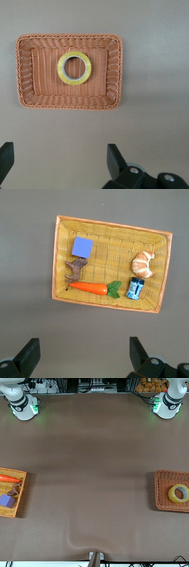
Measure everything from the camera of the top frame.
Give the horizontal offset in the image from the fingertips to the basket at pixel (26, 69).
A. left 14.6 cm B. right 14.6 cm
A. left 14.6 cm
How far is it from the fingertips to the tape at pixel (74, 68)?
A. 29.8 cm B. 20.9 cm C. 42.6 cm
C. 42.6 cm
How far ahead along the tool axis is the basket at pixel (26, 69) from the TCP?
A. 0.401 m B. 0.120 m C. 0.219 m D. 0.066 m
A. 0.401 m
